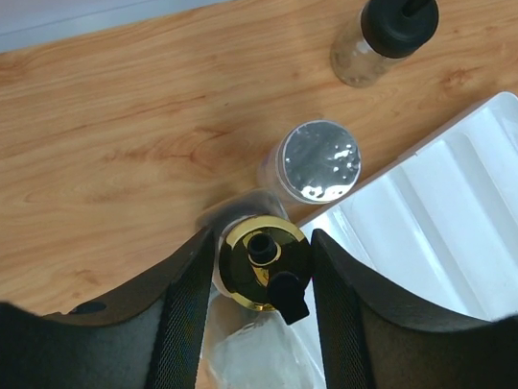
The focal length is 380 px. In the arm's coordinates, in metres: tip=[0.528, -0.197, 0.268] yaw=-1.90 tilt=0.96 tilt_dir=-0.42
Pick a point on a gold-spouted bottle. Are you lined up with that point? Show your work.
Gold-spouted bottle: pixel (263, 262)
Going straight down, the gripper lands at: (261, 235)
Offset right in the picture ≈ -0.001 m
Offset up in the picture ≈ -0.009 m
Picture right, in the arm's axes = (cos(yaw), sin(yaw)) = (cos(-1.90), sin(-1.90)) = (-0.323, -0.946)
Picture up, in the arm's axes = (-sin(yaw), cos(yaw)) = (0.946, -0.323)
Move = offset right * picture right + offset up * picture up = -0.001 * (-0.323, -0.946) + (-0.009) * (0.946, -0.323) = (-0.008, 0.004) m
Target = tip + move = (0.528, -0.197) + (-0.008, 0.004) = (0.520, -0.193) m
Distance to move = sqrt((-0.008)^2 + 0.004^2) = 0.009 m
Lined up (within 0.02 m)? 0.009 < 0.02, so yes
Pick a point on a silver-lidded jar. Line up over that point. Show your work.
Silver-lidded jar: pixel (320, 161)
Going straight down, the gripper lands at: (261, 235)
Offset right in the picture ≈ 0.052 m
Offset up in the picture ≈ 0.046 m
Picture right, in the arm's axes = (cos(yaw), sin(yaw)) = (cos(-1.90), sin(-1.90)) = (-0.323, -0.946)
Picture up, in the arm's axes = (-sin(yaw), cos(yaw)) = (0.946, -0.323)
Move = offset right * picture right + offset up * picture up = 0.052 * (-0.323, -0.946) + 0.046 * (0.946, -0.323) = (0.027, -0.064) m
Target = tip + move = (0.528, -0.197) + (0.027, -0.064) = (0.555, -0.261) m
Distance to move = sqrt(0.027^2 + (-0.064)^2) = 0.069 m
Lined up already (within 0.02 m)? 0.069 >= 0.02, so no
